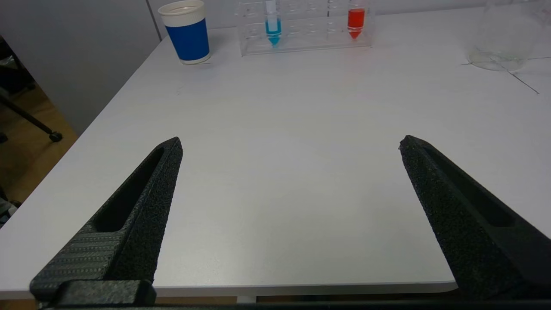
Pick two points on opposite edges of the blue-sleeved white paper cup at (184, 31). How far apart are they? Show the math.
Actual size ≈ 6.7 cm
Edges: (168, 34), (207, 29)
Size in pixels = √((207 - 168)² + (34 - 29)²) = 39 px
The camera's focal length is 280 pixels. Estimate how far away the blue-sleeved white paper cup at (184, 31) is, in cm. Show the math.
Distance from the camera = focal length × actual size / size in pixels = 280 × 6.7 / 39 = 48.1 cm
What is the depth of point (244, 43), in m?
0.517
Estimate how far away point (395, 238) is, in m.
0.223
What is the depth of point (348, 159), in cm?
29.3
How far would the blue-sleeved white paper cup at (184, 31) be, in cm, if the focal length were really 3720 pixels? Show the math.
Distance from the camera = focal length × actual size / size in pixels = 3720 × 6.7 / 39 = 639.1 cm
